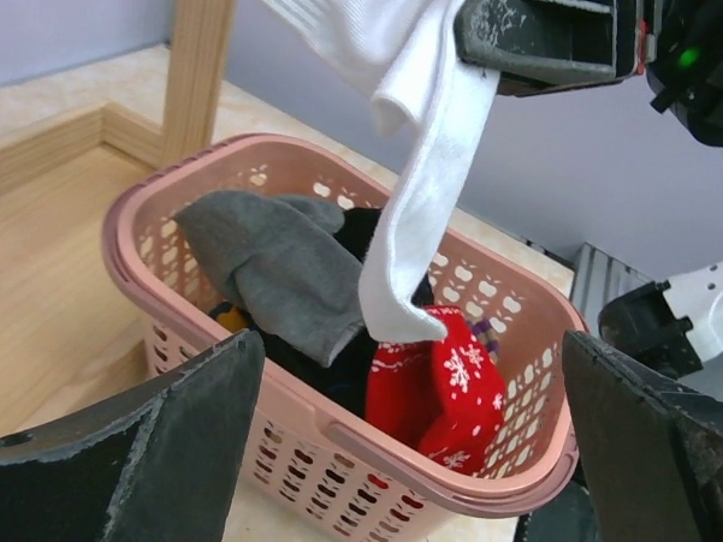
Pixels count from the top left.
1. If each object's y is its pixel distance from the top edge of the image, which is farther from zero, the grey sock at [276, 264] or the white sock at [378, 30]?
The grey sock
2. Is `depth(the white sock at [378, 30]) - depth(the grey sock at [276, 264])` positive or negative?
Negative
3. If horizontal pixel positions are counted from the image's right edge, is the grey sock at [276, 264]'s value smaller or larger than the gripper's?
Larger
